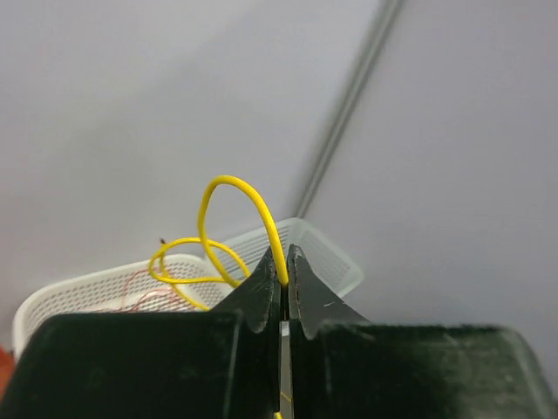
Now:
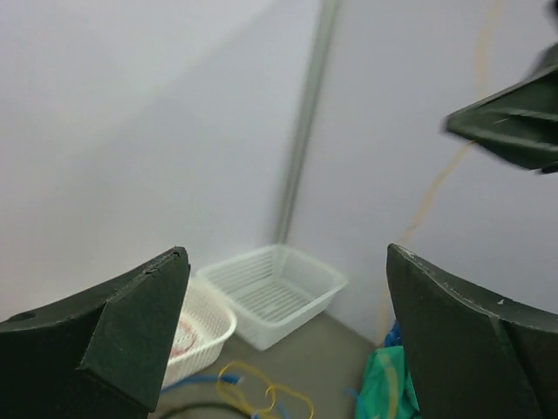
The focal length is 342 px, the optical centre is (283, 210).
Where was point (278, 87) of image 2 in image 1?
[330, 49]
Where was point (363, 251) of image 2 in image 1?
[387, 252]
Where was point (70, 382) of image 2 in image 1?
on the gripper
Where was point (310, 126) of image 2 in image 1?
[359, 97]
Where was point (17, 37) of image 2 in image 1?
out of view
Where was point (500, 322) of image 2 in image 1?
on the gripper
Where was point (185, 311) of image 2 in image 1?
[191, 288]
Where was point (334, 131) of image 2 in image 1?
[386, 112]
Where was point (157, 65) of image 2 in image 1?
[181, 24]
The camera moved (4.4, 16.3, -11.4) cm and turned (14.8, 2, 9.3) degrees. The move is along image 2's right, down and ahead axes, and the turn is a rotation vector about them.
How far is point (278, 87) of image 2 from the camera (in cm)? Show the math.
Match in image 1: (330, 49)
Lens distortion: small
Corrected for the turn = (330, 49) rotated by (-14.8, -2, -9.3) degrees = (297, 143)
Parallax in y = 143 - 87 = 56 px
Pixels from centre = 143 - 210 = -67 px
Depth = (focal length * move down - pixels from centre * move ahead) / parallax = (342 * 16.3 - (-67) * (-11.4)) / 56 = (5574.6 - 763.8) / 56 = 4810.8 / 56 = 85.9 cm
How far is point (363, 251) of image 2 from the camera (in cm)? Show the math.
Match in image 1: (387, 252)
Lens distortion: small
Corrected for the turn = (387, 252) rotated by (-14.8, -2, -9.3) degrees = (393, 327)
Parallax in y = 327 - 251 = 76 px
Pixels from centre = 327 - 210 = 117 px
Depth = (focal length * move down - pixels from centre * move ahead) / parallax = (342 * 16.3 - 117 * (-11.4)) / 76 = (5574.6 - (-1333.8)) / 76 = 6908.4 / 76 = 90.9 cm
